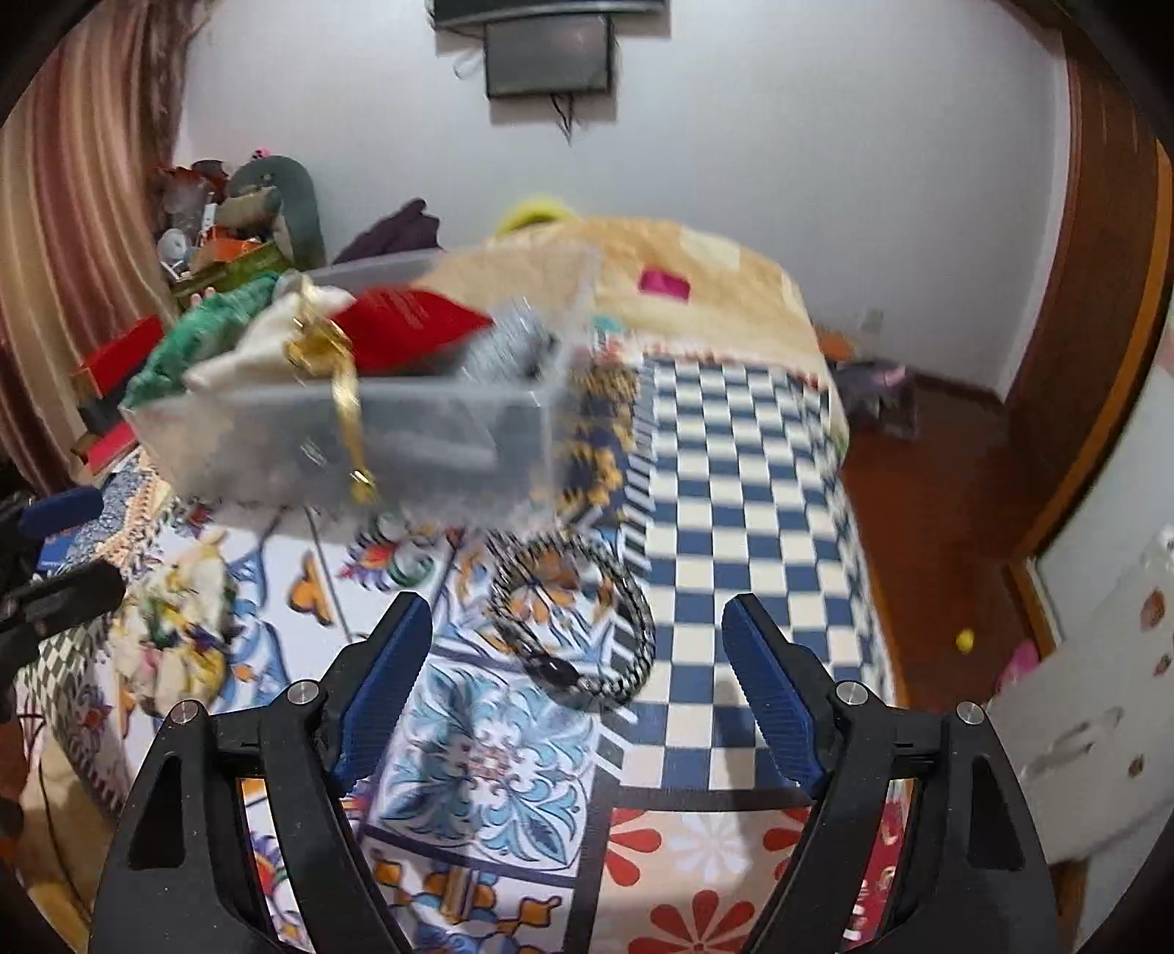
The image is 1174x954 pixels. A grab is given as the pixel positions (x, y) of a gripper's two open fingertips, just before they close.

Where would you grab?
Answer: [[531, 711], [585, 640]]

